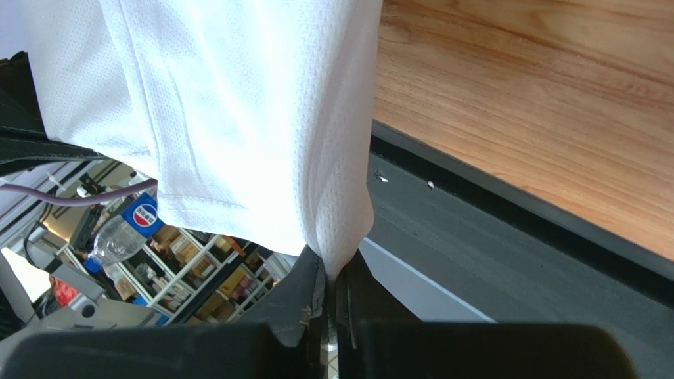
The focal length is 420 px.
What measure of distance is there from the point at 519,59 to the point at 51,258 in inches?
34.73

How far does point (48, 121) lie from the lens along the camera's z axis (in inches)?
7.34

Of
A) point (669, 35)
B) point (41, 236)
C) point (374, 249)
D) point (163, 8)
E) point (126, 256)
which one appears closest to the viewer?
point (669, 35)

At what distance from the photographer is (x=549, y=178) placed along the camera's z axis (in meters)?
0.15

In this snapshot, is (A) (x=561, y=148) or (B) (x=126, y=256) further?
(B) (x=126, y=256)

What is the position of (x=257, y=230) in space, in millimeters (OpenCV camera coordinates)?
(-33, 17, 176)

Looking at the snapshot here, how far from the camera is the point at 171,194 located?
18.8 centimetres

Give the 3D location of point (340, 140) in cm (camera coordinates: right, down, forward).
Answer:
(0.1, -1.3, 11.7)

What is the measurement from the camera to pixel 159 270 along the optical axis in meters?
4.35

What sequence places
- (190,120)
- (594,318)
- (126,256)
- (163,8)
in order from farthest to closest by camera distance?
(126,256)
(594,318)
(190,120)
(163,8)

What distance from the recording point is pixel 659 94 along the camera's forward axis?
0.329 feet

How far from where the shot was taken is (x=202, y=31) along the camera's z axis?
0.483 ft

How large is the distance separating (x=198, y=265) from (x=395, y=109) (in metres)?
4.53

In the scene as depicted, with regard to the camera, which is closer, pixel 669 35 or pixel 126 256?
pixel 669 35

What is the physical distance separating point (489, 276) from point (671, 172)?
13.2cm

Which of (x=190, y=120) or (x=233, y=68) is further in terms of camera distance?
(x=190, y=120)

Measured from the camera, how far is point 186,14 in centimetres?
14.7

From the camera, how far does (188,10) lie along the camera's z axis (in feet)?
0.48

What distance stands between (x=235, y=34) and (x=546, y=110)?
101mm

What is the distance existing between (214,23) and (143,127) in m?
0.06

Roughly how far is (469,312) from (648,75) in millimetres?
230

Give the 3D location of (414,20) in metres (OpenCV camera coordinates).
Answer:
(0.025, -0.055, 0.137)

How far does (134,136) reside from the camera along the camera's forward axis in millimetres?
189
